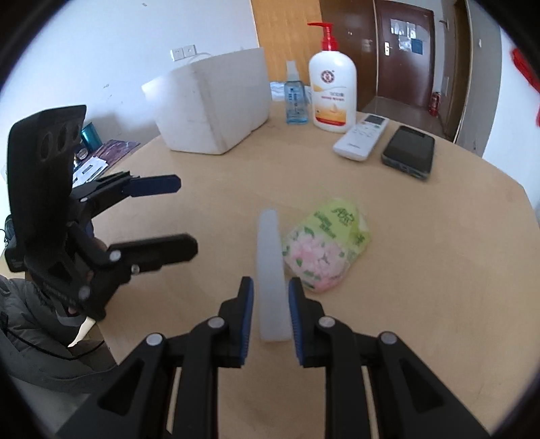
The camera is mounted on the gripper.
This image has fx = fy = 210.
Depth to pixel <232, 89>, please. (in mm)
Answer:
approx. 267 millimetres
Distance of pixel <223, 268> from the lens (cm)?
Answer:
approx. 18.0 centimetres
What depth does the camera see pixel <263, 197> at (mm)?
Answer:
approx. 234 millimetres
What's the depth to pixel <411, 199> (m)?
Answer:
approx. 0.201 metres
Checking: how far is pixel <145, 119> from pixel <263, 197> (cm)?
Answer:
approx. 114.0 centimetres
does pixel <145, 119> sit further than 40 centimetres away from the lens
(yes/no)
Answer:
yes
